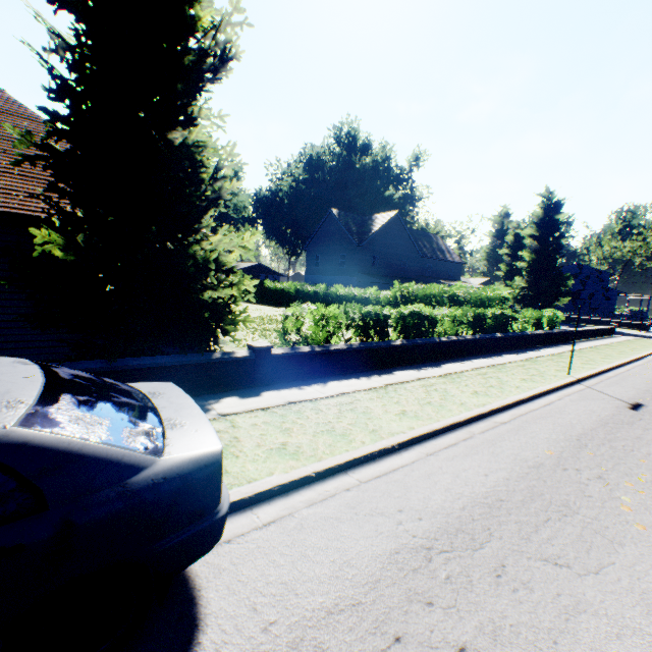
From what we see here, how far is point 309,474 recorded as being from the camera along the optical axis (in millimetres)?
3980

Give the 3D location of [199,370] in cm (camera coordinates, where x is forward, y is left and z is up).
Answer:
(645, 251, -88)

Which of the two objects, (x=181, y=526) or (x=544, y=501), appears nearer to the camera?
(x=181, y=526)

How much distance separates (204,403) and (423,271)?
39941mm

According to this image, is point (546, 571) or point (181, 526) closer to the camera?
point (181, 526)

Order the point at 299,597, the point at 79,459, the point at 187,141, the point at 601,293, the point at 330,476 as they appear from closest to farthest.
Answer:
the point at 79,459
the point at 299,597
the point at 330,476
the point at 187,141
the point at 601,293

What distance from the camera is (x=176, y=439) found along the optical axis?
2426 mm

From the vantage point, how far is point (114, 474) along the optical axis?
6.45 feet

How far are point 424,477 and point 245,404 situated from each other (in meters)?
3.33

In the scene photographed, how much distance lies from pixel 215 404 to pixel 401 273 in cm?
3638

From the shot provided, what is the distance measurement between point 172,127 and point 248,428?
244 inches

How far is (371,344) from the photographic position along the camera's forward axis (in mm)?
9320

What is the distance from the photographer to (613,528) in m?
3.55

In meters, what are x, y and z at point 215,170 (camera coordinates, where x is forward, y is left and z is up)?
(6.70, 2.27, 3.19)

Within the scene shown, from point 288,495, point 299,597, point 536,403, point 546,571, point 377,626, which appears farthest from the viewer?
point 536,403

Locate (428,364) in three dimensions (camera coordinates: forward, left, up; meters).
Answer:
(10.55, -3.31, -1.24)

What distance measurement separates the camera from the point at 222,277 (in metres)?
7.84

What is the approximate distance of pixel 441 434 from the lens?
18.5ft

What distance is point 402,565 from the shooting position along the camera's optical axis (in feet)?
9.43

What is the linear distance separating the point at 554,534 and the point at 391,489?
1.69 m

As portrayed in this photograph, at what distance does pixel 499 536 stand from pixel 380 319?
7682 mm

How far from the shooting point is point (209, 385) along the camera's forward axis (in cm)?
662

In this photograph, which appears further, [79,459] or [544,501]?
[544,501]
